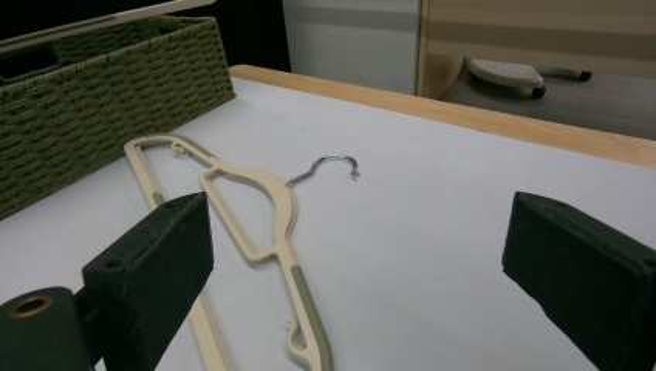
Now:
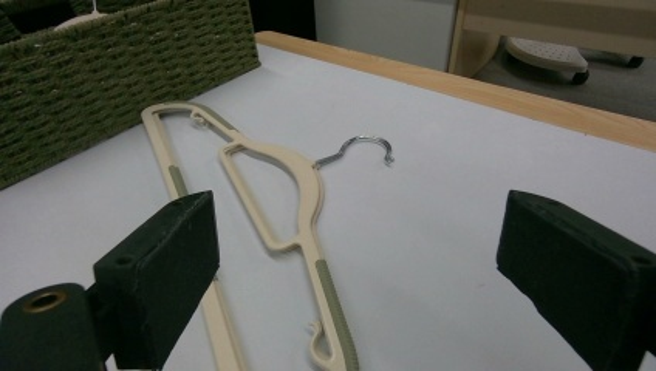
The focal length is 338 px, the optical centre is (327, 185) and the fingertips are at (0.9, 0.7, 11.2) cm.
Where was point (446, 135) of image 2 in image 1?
[407, 150]
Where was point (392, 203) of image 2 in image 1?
[359, 212]
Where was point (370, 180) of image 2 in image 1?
[340, 194]
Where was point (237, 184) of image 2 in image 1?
[217, 205]
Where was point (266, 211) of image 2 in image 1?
[245, 227]
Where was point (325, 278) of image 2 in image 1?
[299, 281]
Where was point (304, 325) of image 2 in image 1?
[281, 323]
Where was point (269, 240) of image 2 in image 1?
[249, 252]
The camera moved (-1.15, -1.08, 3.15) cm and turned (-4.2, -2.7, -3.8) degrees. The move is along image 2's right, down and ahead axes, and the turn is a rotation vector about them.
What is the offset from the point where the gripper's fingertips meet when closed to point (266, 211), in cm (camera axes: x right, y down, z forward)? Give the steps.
Same point in image 1: (245, 227)
Lens distortion: small
Corrected for the turn = (245, 227) rotated by (4.2, 2.7, 3.8) degrees = (260, 197)
Parallax in y = 197 - 211 = -14 px
Pixels from centre = 197 - 185 = 12 px
Depth = (focal length * move down - pixels from centre * move ahead) / parallax = (338 * (-1.08) - 12 * 3.15) / (-14) = (-365.04 - 37.8) / (-14) = -402.84 / (-14) = 28.8 cm
Right of the camera = (x - centre x) * depth / focal length = (266 - 327) * 28.8 / 338 = -5.2 cm
Down from the camera = (y - centre y) * depth / focal length = (211 - 185) * 28.8 / 338 = 2.2 cm
From the fingertips = (right, down, depth) - fingertips = (-5.2, 2.2, 28.8) - (0.9, 0.7, 11.2) = (-6.1, 1.5, 17.6) cm
Between the fingers? no
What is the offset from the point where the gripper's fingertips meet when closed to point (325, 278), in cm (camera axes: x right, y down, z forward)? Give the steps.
Same point in image 1: (299, 281)
Lens distortion: small
Corrected for the turn = (299, 281) rotated by (4.2, 2.7, 3.8) degrees = (310, 253)
Parallax in y = 253 - 278 = -25 px
Pixels from centre = 253 - 185 = 68 px
Depth = (focal length * move down - pixels from centre * move ahead) / parallax = (338 * (-1.08) - 68 * 3.15) / (-25) = (-365.04 - 214.2) / (-25) = -579.24 / (-25) = 23.2 cm
Right of the camera = (x - centre x) * depth / focal length = (325 - 327) * 23.2 / 338 = -0.1 cm
Down from the camera = (y - centre y) * depth / focal length = (278 - 185) * 23.2 / 338 = 6.4 cm
From the fingertips = (right, down, depth) - fingertips = (-0.1, 6.4, 23.2) - (0.9, 0.7, 11.2) = (-1.0, 5.7, 12.0) cm
Between the fingers? no
